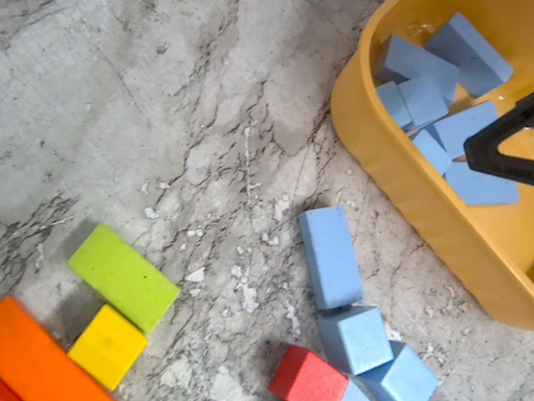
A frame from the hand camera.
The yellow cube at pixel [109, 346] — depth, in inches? roughly 8.2in
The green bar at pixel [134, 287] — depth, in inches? roughly 9.1in
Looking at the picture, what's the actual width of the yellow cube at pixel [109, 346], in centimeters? roughly 2.9cm
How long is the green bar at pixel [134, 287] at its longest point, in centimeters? roughly 5.8cm
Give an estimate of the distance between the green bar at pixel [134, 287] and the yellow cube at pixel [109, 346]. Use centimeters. roughly 3.3cm
